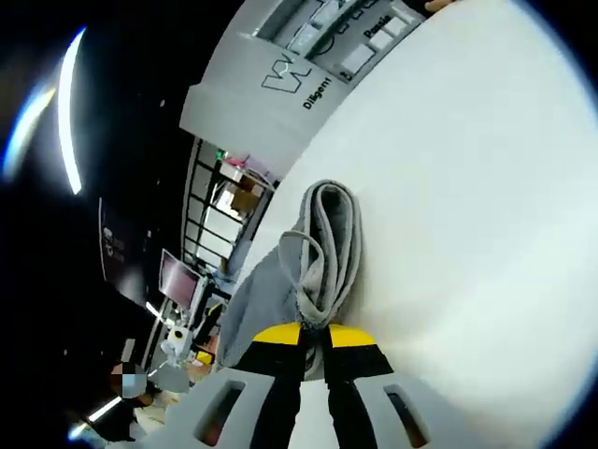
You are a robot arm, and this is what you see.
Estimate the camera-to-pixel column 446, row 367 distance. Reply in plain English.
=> Roughly 6.5 cm from the viewpoint.
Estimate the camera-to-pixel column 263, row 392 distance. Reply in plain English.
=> Roughly 5.1 cm from the viewpoint.
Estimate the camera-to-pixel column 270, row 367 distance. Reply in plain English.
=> Roughly 6.6 cm from the viewpoint.
